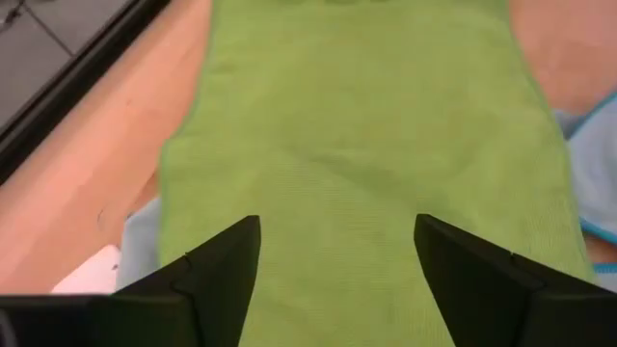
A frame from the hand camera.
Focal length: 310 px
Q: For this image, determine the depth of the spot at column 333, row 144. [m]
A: Around 0.260 m.
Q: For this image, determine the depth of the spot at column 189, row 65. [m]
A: Around 0.305 m.
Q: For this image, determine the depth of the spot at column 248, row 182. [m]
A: Around 0.247 m.
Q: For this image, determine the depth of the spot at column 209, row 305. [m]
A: Around 0.066 m.
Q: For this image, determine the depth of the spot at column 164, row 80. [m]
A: Around 0.298 m.
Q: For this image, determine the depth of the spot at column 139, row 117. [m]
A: Around 0.282 m.
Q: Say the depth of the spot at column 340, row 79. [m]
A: Around 0.287 m.
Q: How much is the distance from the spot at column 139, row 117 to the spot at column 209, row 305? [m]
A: Around 0.267 m.
